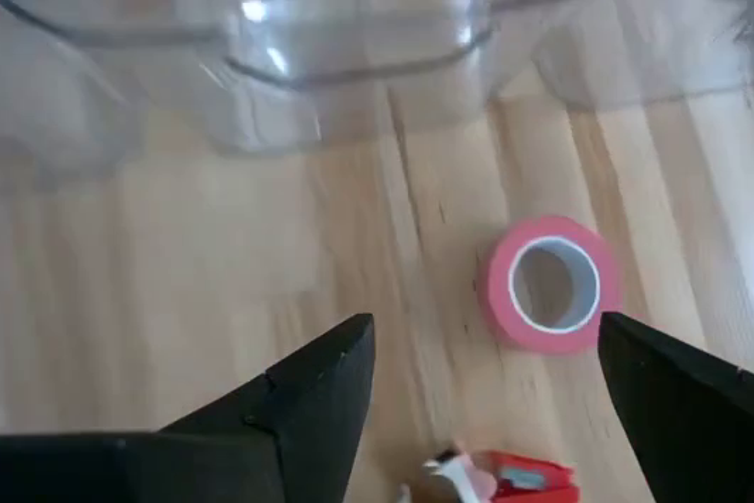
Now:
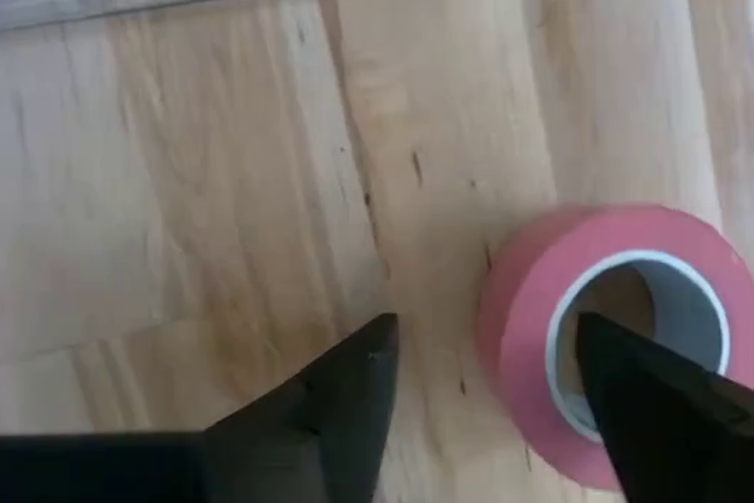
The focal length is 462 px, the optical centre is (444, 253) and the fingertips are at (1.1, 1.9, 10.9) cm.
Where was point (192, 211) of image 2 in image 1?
[333, 235]
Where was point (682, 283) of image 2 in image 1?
[574, 254]
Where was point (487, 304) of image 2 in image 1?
[478, 281]
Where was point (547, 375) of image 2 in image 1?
[511, 298]
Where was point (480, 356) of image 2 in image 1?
[477, 307]
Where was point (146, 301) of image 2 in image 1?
[306, 275]
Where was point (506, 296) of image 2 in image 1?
[486, 268]
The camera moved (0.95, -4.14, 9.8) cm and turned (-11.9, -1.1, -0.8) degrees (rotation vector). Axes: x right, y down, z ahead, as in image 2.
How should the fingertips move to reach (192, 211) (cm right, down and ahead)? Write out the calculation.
In image 1: (333, 235)
Lens distortion: small
With the camera's turn undone = (333, 235) rotated by (11.9, 1.1, 0.8) degrees = (340, 135)
Shift in x = 340 − 192 = 148 px
Pixels from centre = 340 − 444 = -104 px
Depth = (focal length × move right − pixels from centre × move ahead) / shift = (462 × 0.95 − (-104) × 9.8) / 148 = (438.9 − (-1019.2)) / 148 = 1458.1 / 148 = 9.9 cm
Right of the camera = (x − centre x) × depth / focal length = (192 − 444) × 9.9 / 462 = -5.4 cm
Down from the camera = (y − centre y) × depth / focal length = (211 − 253) × 9.9 / 462 = -0.9 cm
Offset = (right, down, depth) − fingertips = (-5.4, -0.9, 9.9) − (1.1, 1.9, 10.9) = (-6.5, -2.8, -1.0) cm
If I closed now, would that point be between the fingertips? no
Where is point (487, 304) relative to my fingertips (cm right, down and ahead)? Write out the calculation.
In image 1: (478, 281)
Lens distortion: small
With the camera's turn undone = (478, 281) rotated by (11.9, 1.1, 0.8) degrees = (488, 185)
Shift in y = 185 − 304 = -119 px
Pixels from centre = 185 − 253 = -68 px
Depth = (focal length × move down − pixels from centre × move ahead) / shift = (462 × (-4.14) − (-68) × 9.8) / (-119) = (-1912.68 − (-666.4)) / (-119) = -1246.28 / (-119) = 10.5 cm
Right of the camera = (x − centre x) × depth / focal length = (487 − 444) × 10.5 / 462 = 1.0 cm
Down from the camera = (y − centre y) × depth / focal length = (304 − 253) × 10.5 / 462 = 1.2 cm
Offset = (right, down, depth) − fingertips = (1.0, 1.2, 10.5) − (1.1, 1.9, 10.9) = (-0.1, -0.7, -0.4) cm
If I closed now, would that point be between the fingertips? yes
